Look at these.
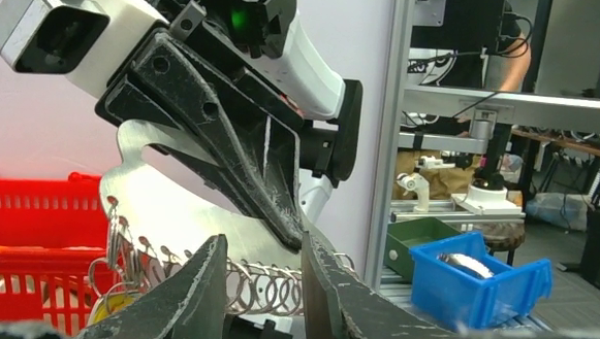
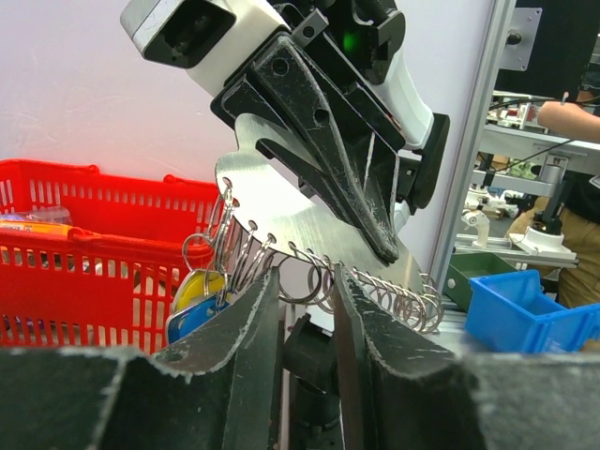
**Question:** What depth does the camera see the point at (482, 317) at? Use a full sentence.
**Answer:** The z-distance from the camera to the point at (482, 317) is 776 millimeters.

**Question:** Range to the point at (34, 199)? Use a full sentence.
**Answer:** Seen from the camera, the point at (34, 199) lies at a depth of 765 millimeters.

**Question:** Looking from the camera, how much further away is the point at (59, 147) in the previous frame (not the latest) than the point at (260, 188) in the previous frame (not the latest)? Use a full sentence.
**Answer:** Subtracting the depth of the point at (260, 188) in the previous frame (not the latest) from that of the point at (59, 147) in the previous frame (not the latest) gives 499 millimeters.

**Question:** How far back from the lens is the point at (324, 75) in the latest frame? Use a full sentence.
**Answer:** The point at (324, 75) in the latest frame appears at a camera distance of 216 millimeters.

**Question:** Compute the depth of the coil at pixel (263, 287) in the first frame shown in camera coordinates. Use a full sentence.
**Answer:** From the look of it, the coil at pixel (263, 287) in the first frame shown is 196 millimeters from the camera.

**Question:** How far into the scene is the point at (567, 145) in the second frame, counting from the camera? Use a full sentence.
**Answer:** Measured from the camera, the point at (567, 145) in the second frame is 773 millimeters away.

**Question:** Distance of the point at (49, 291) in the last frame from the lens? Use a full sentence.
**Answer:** Measured from the camera, the point at (49, 291) in the last frame is 503 millimeters away.

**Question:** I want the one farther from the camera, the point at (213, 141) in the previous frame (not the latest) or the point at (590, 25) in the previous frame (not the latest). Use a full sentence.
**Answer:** Looking at the point at (213, 141) in the previous frame (not the latest) and the point at (590, 25) in the previous frame (not the latest), the one further back is the point at (590, 25) in the previous frame (not the latest).

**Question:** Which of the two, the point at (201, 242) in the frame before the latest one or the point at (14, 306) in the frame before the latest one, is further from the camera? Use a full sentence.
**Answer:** For the point at (201, 242) in the frame before the latest one versus the point at (14, 306) in the frame before the latest one, the deeper object is the point at (14, 306) in the frame before the latest one.

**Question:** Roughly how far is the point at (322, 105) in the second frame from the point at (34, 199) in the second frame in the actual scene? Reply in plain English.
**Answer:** Straight-line distance, the point at (322, 105) in the second frame to the point at (34, 199) in the second frame: 751 millimeters.

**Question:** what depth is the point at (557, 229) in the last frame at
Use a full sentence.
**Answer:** The point at (557, 229) in the last frame lies at roughly 1294 millimeters from the camera.

